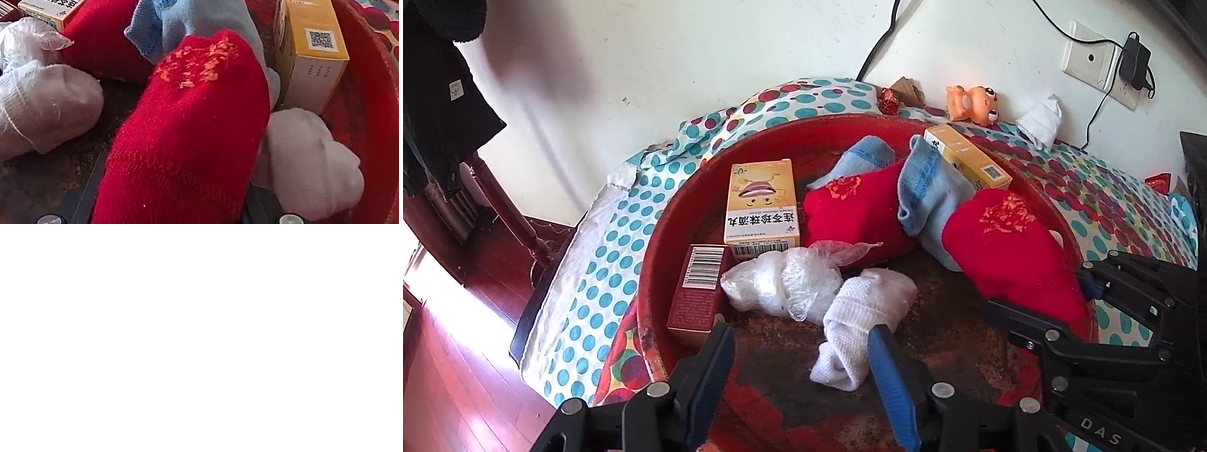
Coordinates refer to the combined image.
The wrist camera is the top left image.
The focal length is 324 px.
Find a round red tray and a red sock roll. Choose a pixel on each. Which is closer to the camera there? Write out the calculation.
Round red tray: at (389, 122), depth ≈ 14.9 cm
Red sock roll: at (186, 143), depth ≈ 8.3 cm
Comparison: 8.3 < 14.9
Closer: red sock roll
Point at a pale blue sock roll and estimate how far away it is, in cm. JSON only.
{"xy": [197, 6], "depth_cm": 14.1}
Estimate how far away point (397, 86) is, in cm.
15.1
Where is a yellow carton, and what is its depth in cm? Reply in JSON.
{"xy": [312, 33], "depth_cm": 16.3}
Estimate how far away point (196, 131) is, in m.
0.086
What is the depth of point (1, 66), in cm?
18.2
